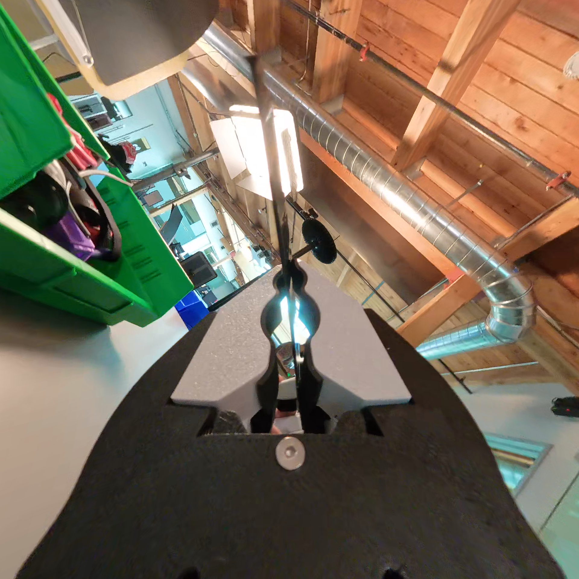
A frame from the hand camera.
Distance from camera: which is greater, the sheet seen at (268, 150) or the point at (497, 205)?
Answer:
the point at (497, 205)
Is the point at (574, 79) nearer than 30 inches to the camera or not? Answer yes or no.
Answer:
no
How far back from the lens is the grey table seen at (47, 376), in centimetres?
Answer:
16.2 centimetres
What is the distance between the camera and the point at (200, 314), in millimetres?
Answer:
900 millimetres
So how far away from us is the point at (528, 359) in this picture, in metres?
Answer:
2.688 metres
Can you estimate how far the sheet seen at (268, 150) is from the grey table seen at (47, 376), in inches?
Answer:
7.9 inches
